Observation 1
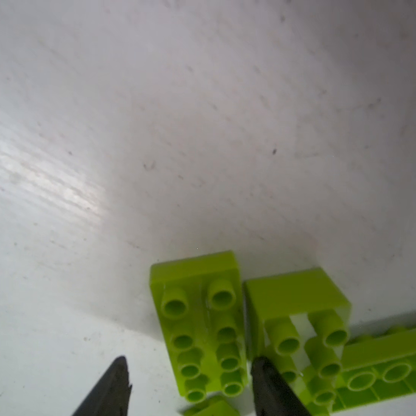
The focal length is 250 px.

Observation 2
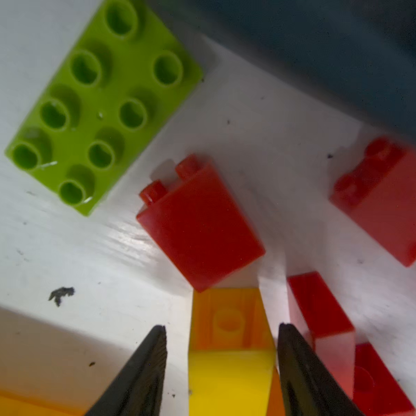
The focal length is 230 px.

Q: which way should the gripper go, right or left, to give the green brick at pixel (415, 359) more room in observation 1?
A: left
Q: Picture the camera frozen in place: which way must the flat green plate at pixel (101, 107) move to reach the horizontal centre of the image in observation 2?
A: right
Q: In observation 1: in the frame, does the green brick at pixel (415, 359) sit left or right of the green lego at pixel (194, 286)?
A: right
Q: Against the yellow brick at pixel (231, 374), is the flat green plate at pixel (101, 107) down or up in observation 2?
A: up
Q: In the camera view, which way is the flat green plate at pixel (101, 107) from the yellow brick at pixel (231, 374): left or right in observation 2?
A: left
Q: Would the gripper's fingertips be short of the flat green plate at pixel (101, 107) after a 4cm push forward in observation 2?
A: no
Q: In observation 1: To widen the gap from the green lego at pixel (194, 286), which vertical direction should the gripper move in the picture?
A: down
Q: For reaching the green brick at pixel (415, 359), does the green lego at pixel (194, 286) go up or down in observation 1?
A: down
